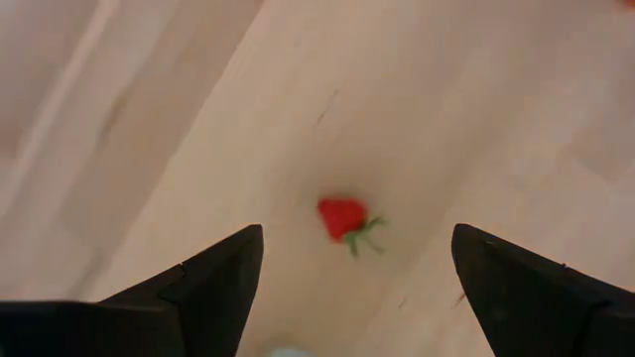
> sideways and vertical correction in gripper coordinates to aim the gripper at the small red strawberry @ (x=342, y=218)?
right 0.5 centimetres, down 4.8 centimetres
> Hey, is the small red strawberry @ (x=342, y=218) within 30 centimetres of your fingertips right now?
yes
